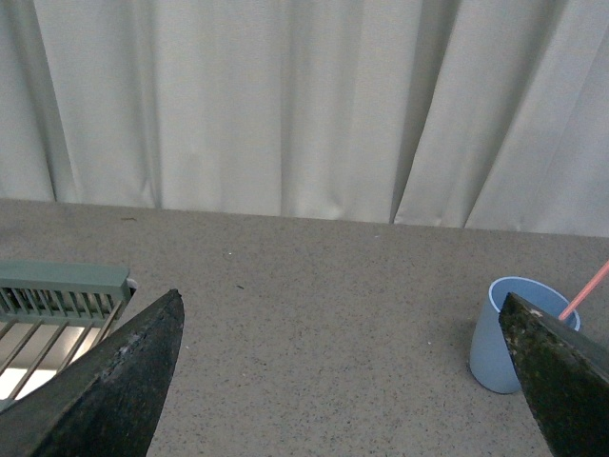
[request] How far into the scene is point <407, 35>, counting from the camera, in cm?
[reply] Depth: 49.0 centimetres.
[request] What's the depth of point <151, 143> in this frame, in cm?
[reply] Estimated at 61.4 centimetres.
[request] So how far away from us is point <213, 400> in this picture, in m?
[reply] It's 0.372 metres away.
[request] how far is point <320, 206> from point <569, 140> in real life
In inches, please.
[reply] Looks like 15.7 inches.
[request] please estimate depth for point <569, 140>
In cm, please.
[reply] 57.5 centimetres, roughly.
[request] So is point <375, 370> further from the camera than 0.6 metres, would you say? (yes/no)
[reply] No
